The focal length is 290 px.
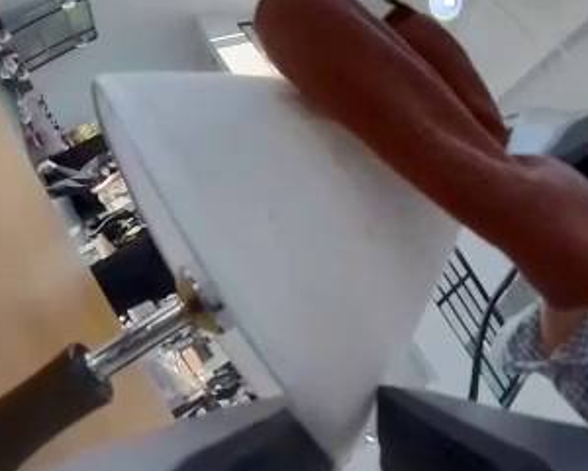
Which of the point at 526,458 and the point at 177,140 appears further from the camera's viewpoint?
the point at 177,140

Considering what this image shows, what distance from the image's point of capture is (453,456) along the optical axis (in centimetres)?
5.9

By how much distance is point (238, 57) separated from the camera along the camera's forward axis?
314.4cm

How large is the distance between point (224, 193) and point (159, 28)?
162.55 inches

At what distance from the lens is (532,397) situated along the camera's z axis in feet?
7.19

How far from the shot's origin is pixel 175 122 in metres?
0.09

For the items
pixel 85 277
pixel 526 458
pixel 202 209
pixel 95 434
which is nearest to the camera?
pixel 526 458

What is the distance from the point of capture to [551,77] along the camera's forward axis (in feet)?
9.63

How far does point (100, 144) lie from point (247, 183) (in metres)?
4.53

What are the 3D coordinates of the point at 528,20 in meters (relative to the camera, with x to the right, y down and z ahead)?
(3.089, -3.060, 2.767)

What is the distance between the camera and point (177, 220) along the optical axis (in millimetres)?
84

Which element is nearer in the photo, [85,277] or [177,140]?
[177,140]

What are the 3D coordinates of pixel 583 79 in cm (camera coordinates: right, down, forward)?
(379.5, -220.8, 257.7)

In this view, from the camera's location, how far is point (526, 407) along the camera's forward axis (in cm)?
214.5

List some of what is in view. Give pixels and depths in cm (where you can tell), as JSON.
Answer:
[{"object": "plain white cone-shaped shade", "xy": [216, 169], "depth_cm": 9.4}, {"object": "lamp", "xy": [275, 240], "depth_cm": 9.6}, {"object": "thin bright metal stem", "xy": [149, 338]}]

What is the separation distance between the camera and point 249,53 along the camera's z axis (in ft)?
10.53
